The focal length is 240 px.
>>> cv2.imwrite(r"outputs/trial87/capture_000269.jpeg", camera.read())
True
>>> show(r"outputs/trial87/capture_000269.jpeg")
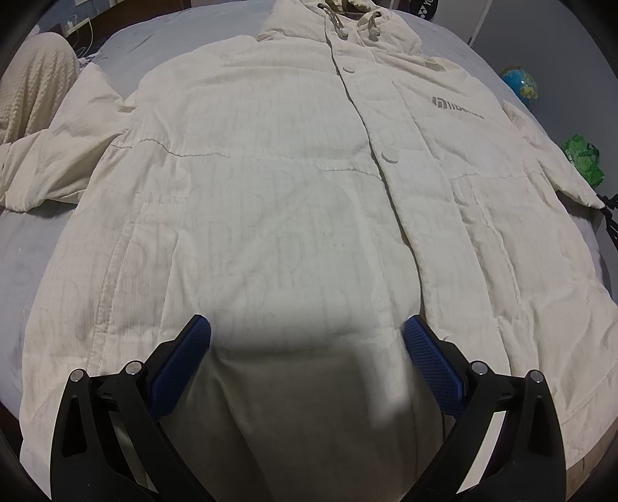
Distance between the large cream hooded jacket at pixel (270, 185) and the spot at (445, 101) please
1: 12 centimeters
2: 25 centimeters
2
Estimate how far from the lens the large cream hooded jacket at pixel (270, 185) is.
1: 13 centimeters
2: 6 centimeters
1
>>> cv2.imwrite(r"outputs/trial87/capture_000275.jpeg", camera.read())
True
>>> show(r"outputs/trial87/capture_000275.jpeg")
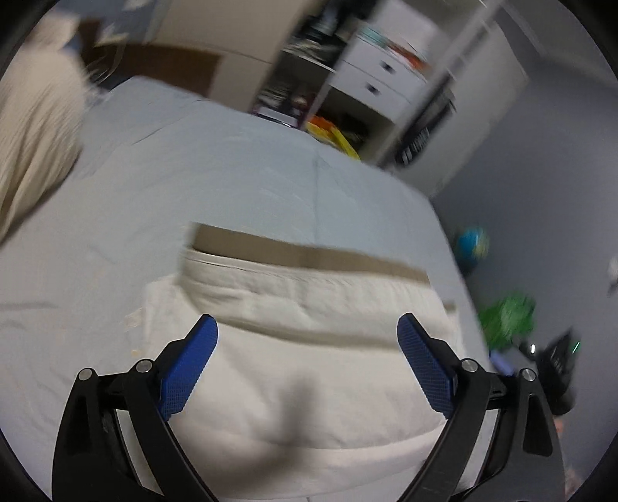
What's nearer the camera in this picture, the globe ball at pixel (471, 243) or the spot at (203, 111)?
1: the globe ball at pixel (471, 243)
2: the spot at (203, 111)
2
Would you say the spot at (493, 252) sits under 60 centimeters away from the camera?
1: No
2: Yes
1
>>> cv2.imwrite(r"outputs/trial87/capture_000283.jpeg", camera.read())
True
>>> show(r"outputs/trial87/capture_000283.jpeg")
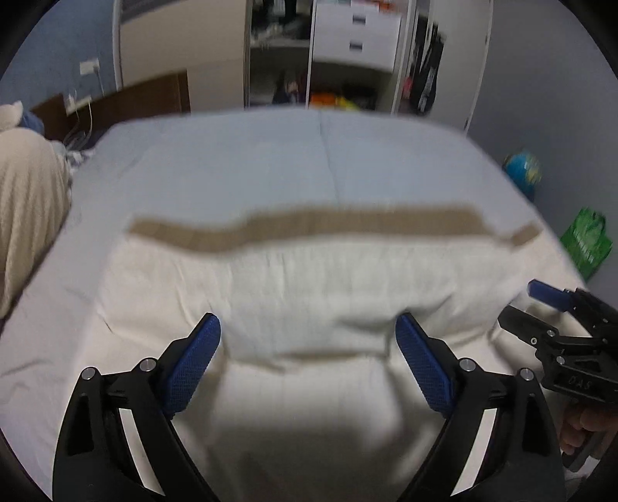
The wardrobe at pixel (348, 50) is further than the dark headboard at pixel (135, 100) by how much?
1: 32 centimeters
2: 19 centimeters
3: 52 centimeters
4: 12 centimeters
1
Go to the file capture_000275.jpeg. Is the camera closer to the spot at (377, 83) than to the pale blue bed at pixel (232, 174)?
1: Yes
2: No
2
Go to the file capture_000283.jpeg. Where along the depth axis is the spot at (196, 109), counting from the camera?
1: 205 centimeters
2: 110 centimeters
2
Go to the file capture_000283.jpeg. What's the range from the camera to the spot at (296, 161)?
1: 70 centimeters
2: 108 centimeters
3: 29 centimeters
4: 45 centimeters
4
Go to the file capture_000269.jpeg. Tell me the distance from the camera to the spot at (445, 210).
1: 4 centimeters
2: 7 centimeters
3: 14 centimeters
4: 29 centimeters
3
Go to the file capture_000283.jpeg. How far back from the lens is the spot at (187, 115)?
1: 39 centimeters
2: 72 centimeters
2
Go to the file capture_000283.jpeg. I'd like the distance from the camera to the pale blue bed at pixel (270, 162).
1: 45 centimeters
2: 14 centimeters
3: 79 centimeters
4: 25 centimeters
1
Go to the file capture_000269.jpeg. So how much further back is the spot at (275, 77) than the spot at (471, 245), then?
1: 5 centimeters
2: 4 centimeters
1
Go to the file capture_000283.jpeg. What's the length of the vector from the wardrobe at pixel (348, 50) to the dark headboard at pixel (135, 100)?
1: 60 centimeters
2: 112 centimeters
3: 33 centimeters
2
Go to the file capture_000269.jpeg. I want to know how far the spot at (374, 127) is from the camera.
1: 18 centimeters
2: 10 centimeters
1
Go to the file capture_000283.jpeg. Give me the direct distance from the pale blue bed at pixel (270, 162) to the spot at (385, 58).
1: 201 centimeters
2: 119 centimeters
2
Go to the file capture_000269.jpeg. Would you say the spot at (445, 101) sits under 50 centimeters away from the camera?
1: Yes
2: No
1
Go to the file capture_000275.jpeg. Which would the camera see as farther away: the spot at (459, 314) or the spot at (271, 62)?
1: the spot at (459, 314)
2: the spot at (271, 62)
2
